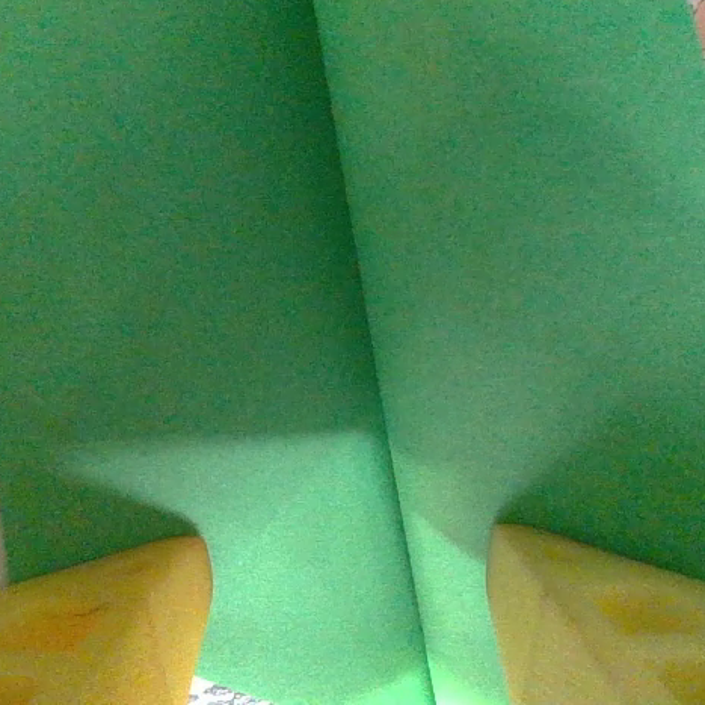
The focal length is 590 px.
Aiming the tool tip at the partly green paper at pixel (x=580, y=372) without moving forward requires 0.031 metres to the right and 0.034 metres up.
